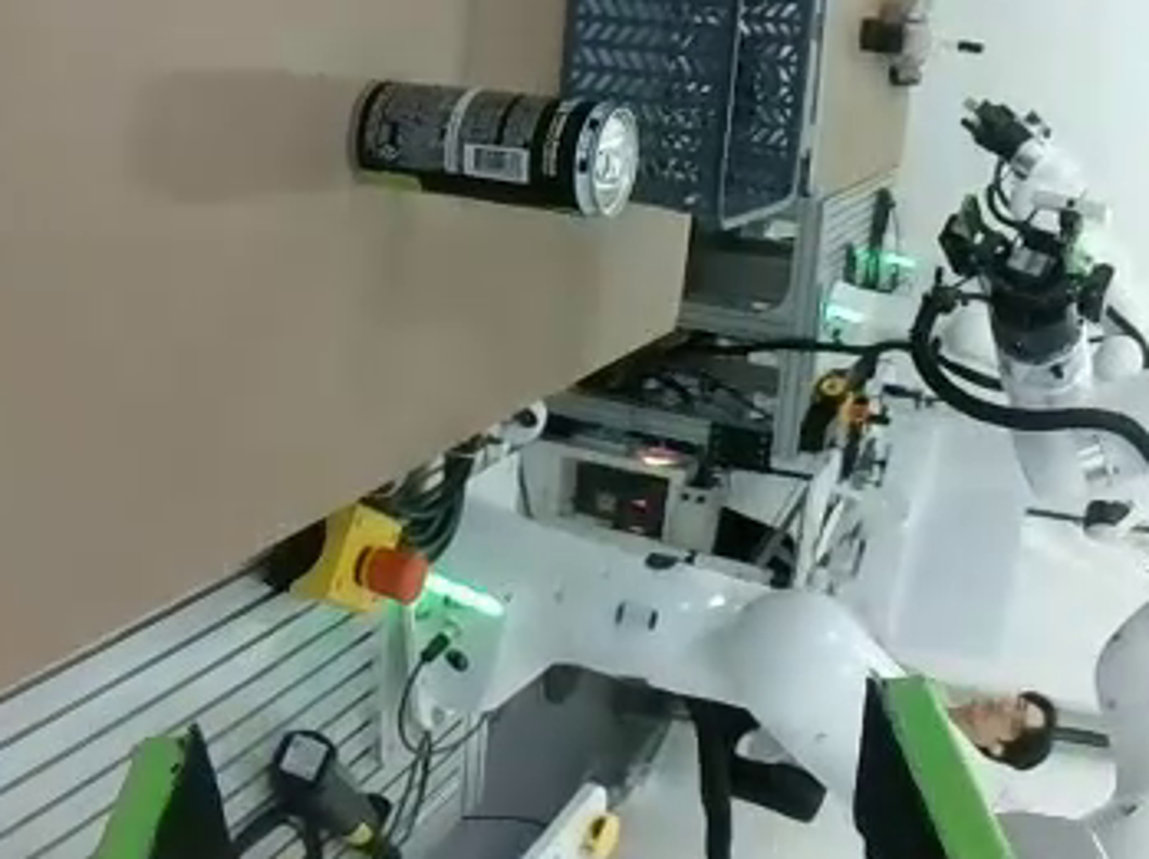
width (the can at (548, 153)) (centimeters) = 5
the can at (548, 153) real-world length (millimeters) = 150
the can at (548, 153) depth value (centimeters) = 56
